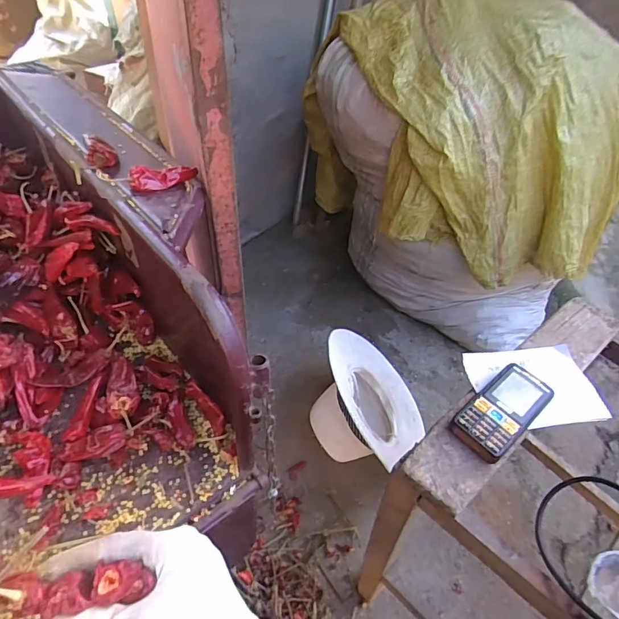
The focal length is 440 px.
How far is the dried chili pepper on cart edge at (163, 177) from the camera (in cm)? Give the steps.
Edges: (128, 177), (195, 177)
Actual size across the view ≈ 7.1 cm
Size in pixels = 195 - 128 = 67 px
Distance from the camera = focal length × actual size / size in pixels = 440 × 7.1 / 67 = 46.6 cm
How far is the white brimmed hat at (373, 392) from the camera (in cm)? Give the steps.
Edges: (345, 329), (345, 462)
Actual size across the view ≈ 27.6 cm
Size in pixels = 462 - 329 = 133 px
Distance from the camera = focal length × actual size / size in pixels = 440 × 27.6 / 133 = 91.3 cm
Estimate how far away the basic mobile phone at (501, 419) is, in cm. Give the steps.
Edges: (532, 375), (467, 446)
Actual size across the view ≈ 10.7 cm
Size in pixels = √((532 - 467)² + (446 - 375)²) = 96 px
Distance from the camera = focal length × actual size / size in pixels = 440 × 10.7 / 96 = 49.0 cm
